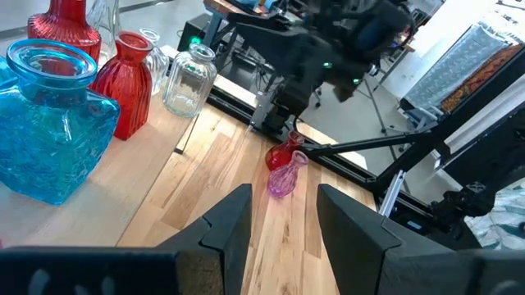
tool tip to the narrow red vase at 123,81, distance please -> About 242 mm.
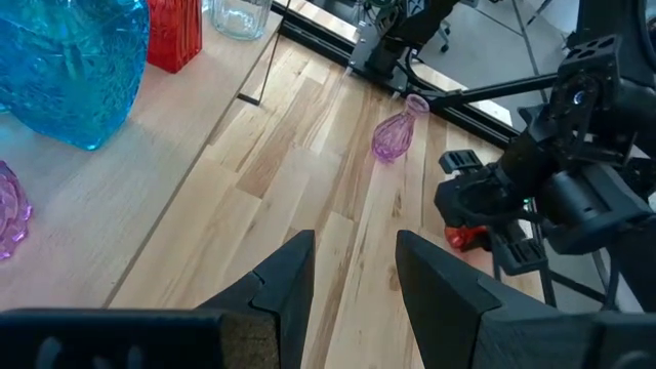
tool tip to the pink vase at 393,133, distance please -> About 429 mm.
